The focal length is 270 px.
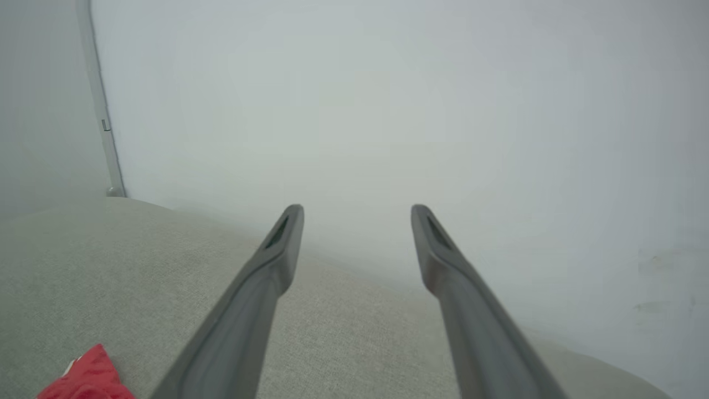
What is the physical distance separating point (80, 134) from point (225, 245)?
774mm

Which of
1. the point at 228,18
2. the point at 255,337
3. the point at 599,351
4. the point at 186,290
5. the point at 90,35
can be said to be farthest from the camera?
the point at 90,35

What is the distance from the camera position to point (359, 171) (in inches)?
22.43

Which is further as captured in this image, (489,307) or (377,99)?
(377,99)

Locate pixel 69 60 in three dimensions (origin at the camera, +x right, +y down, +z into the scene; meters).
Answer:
(-0.820, -0.396, 0.737)

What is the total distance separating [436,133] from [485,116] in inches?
3.34

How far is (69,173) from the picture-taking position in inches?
32.23

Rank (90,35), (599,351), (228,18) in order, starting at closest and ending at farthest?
(599,351) → (228,18) → (90,35)

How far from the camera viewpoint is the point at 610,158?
1.327 ft

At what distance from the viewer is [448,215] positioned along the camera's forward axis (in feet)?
1.723

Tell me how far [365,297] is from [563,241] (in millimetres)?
362

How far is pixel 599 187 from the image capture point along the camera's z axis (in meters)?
0.420

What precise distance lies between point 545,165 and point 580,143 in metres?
0.057

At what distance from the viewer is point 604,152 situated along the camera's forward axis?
40.6cm

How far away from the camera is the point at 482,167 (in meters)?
0.478

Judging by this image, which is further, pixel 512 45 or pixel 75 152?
pixel 75 152

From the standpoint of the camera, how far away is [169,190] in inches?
33.23

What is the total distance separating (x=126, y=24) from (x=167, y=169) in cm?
41.2

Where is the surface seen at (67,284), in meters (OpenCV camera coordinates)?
(-0.372, 0.114, 0.334)

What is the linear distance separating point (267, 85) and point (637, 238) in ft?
2.461

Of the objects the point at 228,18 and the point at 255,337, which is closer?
the point at 255,337

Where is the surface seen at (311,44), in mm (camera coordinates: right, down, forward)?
(-83, -307, 538)

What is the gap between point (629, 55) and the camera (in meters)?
0.363
